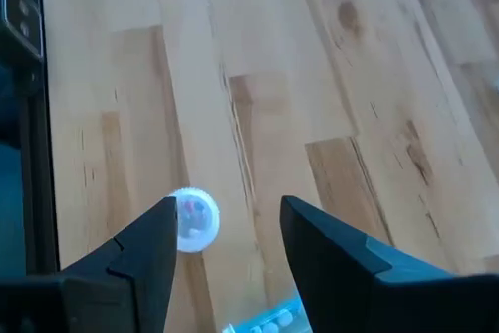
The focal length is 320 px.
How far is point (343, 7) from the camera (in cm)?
26.9
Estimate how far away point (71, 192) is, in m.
0.23
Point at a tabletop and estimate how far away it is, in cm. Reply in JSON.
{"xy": [307, 84], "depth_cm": 25.1}
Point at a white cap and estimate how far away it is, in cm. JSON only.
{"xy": [196, 218], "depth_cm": 21.9}
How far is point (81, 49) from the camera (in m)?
0.26
